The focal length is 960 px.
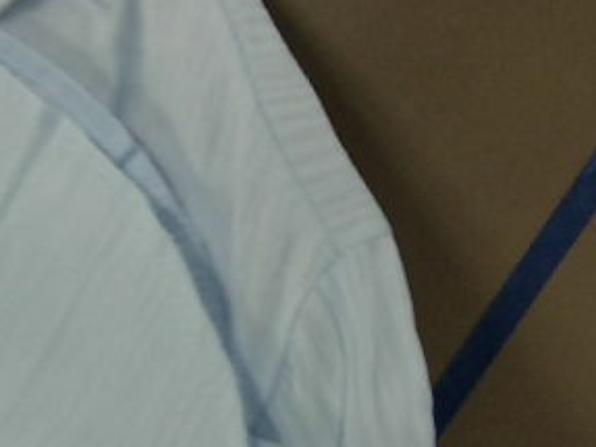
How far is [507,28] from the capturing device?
0.277 meters

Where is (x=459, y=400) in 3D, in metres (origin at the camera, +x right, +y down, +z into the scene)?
(0.047, 0.051, 0.285)

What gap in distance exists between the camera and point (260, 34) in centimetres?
25.6

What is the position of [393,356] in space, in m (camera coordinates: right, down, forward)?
(0.021, 0.029, 0.212)

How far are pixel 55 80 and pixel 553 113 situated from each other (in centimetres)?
14.3

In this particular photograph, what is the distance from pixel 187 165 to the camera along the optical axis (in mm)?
263

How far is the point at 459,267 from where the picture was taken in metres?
0.283

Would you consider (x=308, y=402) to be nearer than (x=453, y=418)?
Yes

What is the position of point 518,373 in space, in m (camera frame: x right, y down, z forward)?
(0.062, 0.043, 0.282)

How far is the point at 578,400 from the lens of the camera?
0.280m

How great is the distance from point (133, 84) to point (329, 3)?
0.204ft

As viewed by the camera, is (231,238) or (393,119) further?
(393,119)

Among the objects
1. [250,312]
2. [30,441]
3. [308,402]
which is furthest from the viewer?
[30,441]

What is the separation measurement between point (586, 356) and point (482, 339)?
28mm

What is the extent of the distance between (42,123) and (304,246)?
0.094 m

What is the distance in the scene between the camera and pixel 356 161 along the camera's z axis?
28.5cm

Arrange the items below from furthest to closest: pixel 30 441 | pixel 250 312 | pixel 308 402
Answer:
1. pixel 30 441
2. pixel 250 312
3. pixel 308 402

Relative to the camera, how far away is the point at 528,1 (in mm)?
276

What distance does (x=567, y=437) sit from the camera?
0.281m

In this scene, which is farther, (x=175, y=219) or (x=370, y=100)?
(x=370, y=100)

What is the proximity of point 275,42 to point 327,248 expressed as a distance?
0.198 ft

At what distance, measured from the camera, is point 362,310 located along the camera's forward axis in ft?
0.725

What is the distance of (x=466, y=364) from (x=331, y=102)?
0.281ft
